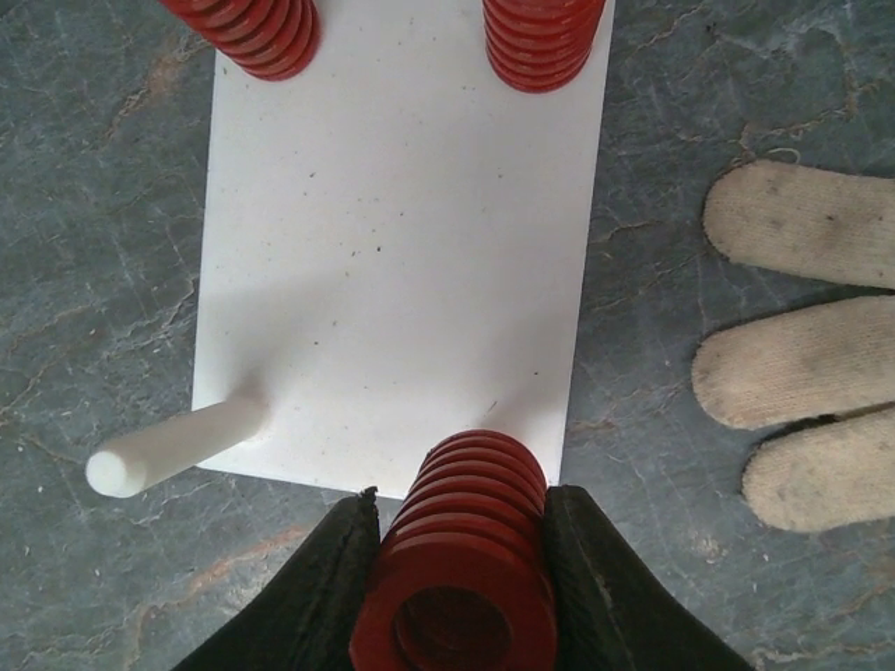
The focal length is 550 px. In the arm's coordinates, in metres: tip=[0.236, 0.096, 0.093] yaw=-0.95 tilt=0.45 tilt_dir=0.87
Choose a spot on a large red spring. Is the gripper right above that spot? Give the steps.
Large red spring: at (469, 547)
Where the gripper would land: (448, 520)
Gap right in the picture ≈ 0.005 m
Gap up in the picture ≈ 0.004 m
Picture right, in the arm's axes = (cos(yaw), sin(yaw)) = (cos(-0.95), sin(-0.95)) = (0.582, -0.813)
Picture up, in the arm's axes = (-sin(yaw), cos(yaw)) = (0.813, 0.582)
Move = gap right * picture right + gap up * picture up = 0.005 * (0.582, -0.813) + 0.004 * (0.813, 0.582) = (0.006, -0.002) m
Goal = tip + move = (0.236, 0.096) + (0.006, -0.002) = (0.242, 0.094) m
Distance to move = sqrt(0.006^2 + (-0.002)^2) = 0.006 m
Lined up (within 0.02 m)? 0.006 < 0.02, so yes
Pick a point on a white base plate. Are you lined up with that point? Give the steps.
White base plate: at (399, 238)
Where the gripper would land: (448, 520)
Gap right in the picture ≈ -0.025 m
Gap up in the picture ≈ 0.061 m
Picture right, in the arm's axes = (cos(yaw), sin(yaw)) = (cos(-0.95), sin(-0.95)) = (0.582, -0.813)
Picture up, in the arm's axes = (-sin(yaw), cos(yaw)) = (0.813, 0.582)
Move = gap right * picture right + gap up * picture up = -0.025 * (0.582, -0.813) + 0.061 * (0.813, 0.582) = (0.035, 0.056) m
Goal = tip + move = (0.236, 0.096) + (0.035, 0.056) = (0.271, 0.152) m
Distance to move = sqrt(0.035^2 + 0.056^2) = 0.066 m
Lined up (within 0.02 m)? 0.066 >= 0.02, so no
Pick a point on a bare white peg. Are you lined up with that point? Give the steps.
Bare white peg: at (175, 448)
Where the gripper would land: (448, 520)
Gap right in the picture ≈ -0.070 m
Gap up in the picture ≈ 0.005 m
Picture right, in the arm's axes = (cos(yaw), sin(yaw)) = (cos(-0.95), sin(-0.95)) = (0.582, -0.813)
Picture up, in the arm's axes = (-sin(yaw), cos(yaw)) = (0.813, 0.582)
Move = gap right * picture right + gap up * picture up = -0.070 * (0.582, -0.813) + 0.005 * (0.813, 0.582) = (-0.037, 0.060) m
Goal = tip + move = (0.236, 0.096) + (-0.037, 0.060) = (0.199, 0.156) m
Distance to move = sqrt((-0.037)^2 + 0.060^2) = 0.070 m
Lined up (within 0.02 m)? 0.070 >= 0.02, so no
